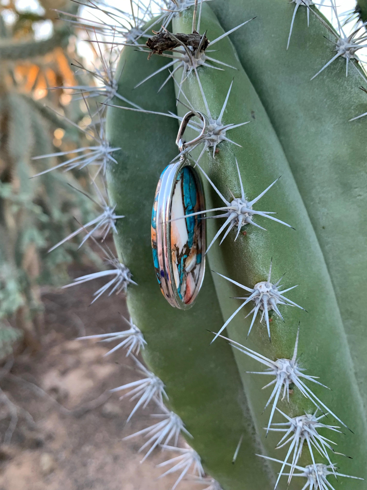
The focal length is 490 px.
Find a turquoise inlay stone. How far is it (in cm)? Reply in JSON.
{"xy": [185, 234], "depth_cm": 13.2}
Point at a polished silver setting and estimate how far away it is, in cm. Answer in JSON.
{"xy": [166, 229], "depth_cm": 12.3}
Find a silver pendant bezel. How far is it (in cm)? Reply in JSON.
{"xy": [165, 234], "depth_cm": 12.3}
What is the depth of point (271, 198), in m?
0.13
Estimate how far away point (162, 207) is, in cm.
12.3
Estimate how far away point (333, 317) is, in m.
0.14
